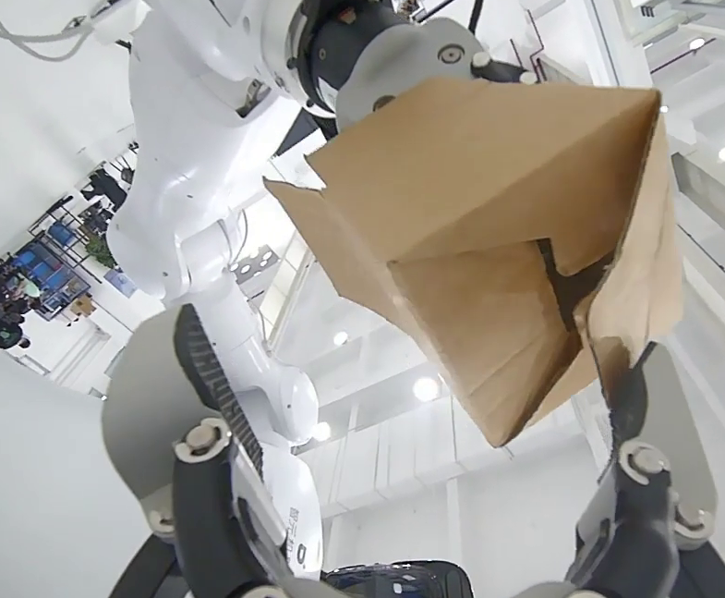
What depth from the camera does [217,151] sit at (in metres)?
0.338

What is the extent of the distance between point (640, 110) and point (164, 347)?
124 mm

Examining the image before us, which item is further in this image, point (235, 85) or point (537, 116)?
point (235, 85)

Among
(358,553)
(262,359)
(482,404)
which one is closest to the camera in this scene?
(482,404)

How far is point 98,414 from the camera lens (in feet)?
1.443

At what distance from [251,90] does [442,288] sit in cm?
25.5

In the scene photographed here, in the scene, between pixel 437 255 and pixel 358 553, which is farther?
pixel 358 553

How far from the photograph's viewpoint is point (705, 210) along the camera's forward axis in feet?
17.186

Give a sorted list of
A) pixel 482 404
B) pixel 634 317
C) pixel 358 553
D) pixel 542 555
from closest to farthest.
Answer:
pixel 634 317 < pixel 482 404 < pixel 542 555 < pixel 358 553

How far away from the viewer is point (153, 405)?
0.093 m

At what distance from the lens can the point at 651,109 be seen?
101mm

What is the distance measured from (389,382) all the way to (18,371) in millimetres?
6424

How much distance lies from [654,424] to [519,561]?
189.00 inches

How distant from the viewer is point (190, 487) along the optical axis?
0.260 ft

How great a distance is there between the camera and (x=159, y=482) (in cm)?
8.8

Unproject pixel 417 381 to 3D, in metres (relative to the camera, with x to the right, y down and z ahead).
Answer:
(0.825, 1.227, 6.514)

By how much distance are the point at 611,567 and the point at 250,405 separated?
57.8 cm

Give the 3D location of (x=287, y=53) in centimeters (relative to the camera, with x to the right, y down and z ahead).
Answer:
(-3.8, -12.5, 23.7)

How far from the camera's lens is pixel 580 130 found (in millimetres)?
103

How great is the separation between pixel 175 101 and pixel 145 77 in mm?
25

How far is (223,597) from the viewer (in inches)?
2.54

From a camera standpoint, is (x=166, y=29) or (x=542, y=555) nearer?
(x=166, y=29)

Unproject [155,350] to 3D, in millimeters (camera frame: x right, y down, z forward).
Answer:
(-45, 11, 101)
